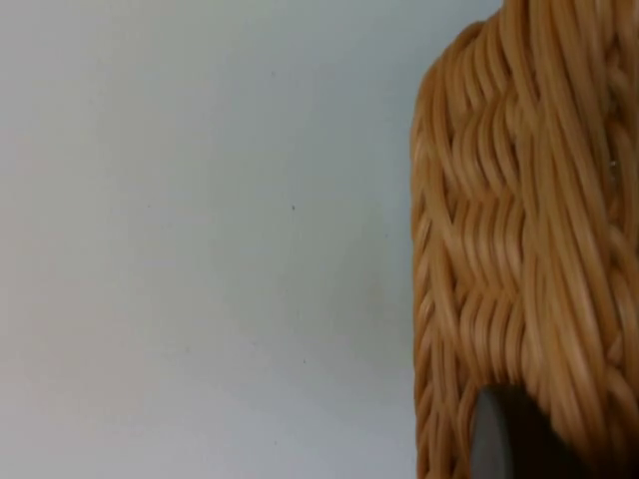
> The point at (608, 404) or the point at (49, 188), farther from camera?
point at (49, 188)
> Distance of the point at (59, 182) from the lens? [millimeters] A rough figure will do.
240
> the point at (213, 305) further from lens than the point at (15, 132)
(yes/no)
Yes
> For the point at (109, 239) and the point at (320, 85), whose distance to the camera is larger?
point at (320, 85)
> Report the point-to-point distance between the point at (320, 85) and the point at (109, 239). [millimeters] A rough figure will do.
129
